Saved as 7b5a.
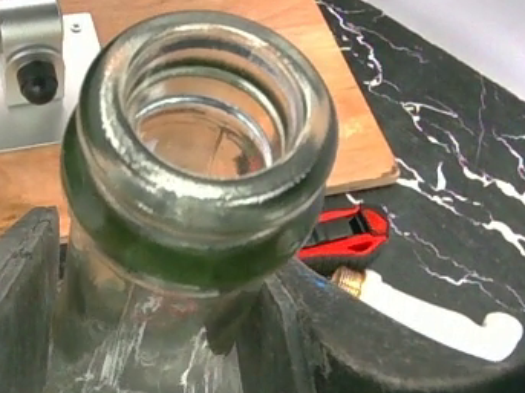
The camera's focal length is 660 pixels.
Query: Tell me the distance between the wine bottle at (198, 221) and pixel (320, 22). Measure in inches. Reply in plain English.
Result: My estimate is 17.3 inches.
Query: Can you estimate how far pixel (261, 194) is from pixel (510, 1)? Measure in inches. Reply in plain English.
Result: It comes to 19.1 inches.
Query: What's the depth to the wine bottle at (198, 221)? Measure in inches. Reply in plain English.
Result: Estimated at 2.8 inches.
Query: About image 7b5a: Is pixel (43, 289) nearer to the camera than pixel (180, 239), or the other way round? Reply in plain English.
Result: Looks like pixel (180, 239).
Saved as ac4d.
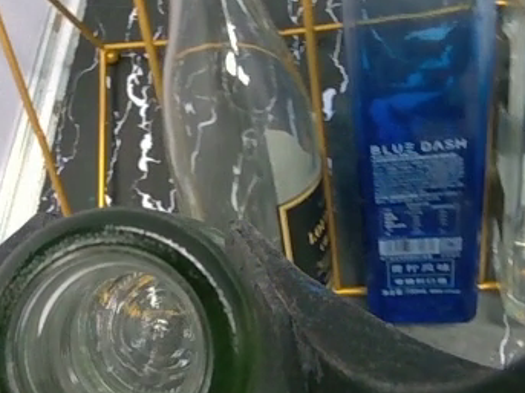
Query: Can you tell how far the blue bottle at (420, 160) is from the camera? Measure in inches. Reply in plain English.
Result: Looks like 12.9 inches.
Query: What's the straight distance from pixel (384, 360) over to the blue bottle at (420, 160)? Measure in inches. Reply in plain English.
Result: Roughly 10.3 inches.
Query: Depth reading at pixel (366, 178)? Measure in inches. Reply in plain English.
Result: 13.3 inches.
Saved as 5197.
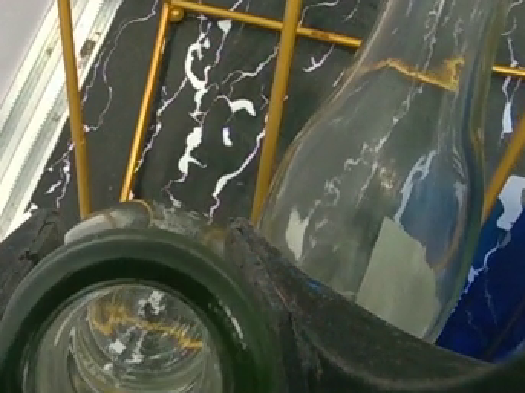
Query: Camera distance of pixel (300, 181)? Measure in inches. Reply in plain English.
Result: Its depth is about 9.3 inches.
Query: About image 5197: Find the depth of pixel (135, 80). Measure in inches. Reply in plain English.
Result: It's roughly 15.6 inches from the lens.
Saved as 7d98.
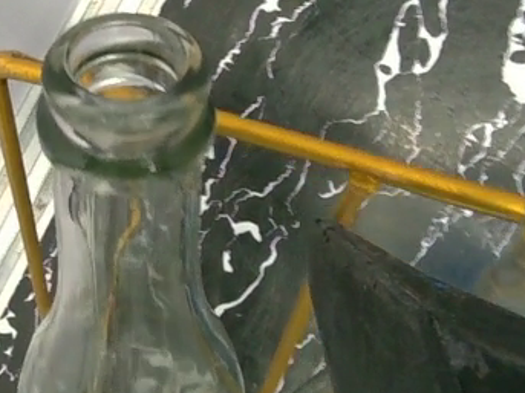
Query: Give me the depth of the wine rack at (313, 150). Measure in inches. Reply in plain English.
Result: Looks like 5.4 inches.
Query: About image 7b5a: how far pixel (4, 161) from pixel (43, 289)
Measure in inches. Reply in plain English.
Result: That's roughly 10.5 inches.
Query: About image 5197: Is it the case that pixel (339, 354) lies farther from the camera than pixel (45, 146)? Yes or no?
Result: No.
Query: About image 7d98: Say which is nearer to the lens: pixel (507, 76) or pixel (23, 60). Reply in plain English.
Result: Pixel (23, 60), it seems.
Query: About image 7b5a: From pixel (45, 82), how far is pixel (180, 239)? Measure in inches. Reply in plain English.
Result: About 12.1 inches apart.
